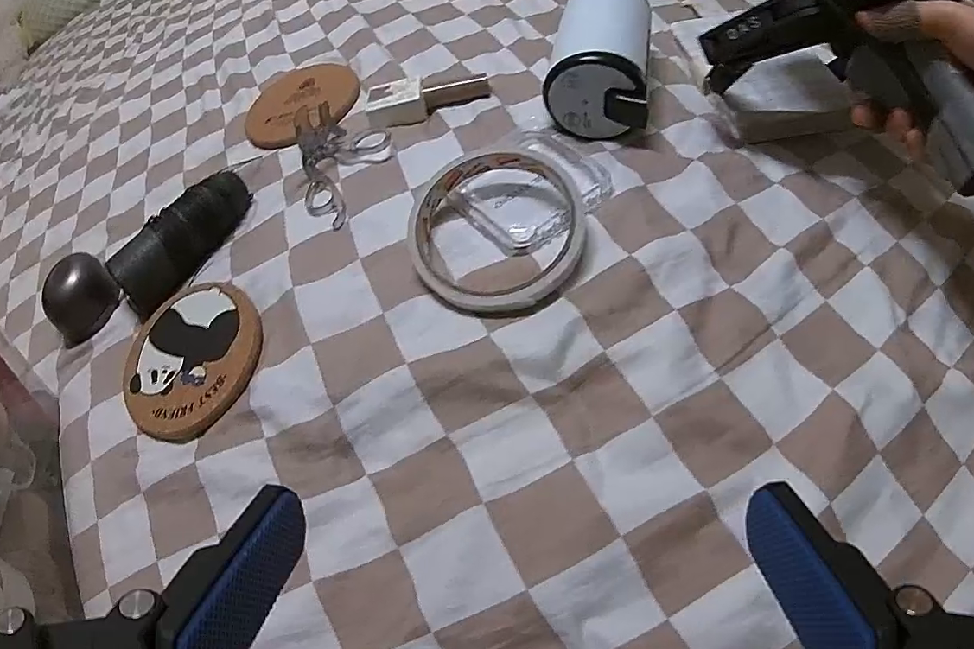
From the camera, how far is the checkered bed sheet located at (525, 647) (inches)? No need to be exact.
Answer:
That's 7 inches.
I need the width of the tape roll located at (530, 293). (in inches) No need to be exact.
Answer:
About 4 inches across.
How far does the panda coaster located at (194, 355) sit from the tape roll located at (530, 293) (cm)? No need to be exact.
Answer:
Approximately 18 centimetres.
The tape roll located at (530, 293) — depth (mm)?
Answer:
Roughly 247 millimetres from the viewpoint.
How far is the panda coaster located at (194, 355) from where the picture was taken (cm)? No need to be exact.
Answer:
About 25 centimetres from the camera.
